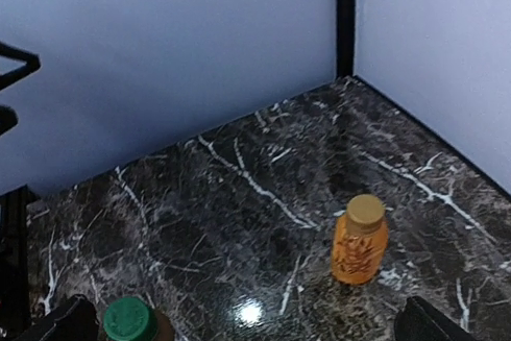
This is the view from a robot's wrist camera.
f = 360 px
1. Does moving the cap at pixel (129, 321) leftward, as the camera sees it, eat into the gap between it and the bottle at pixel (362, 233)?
no
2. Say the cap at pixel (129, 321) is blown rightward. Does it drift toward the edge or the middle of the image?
the middle
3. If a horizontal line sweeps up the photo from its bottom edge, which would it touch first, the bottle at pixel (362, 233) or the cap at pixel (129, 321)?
the cap
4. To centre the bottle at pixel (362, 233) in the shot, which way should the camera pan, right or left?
right
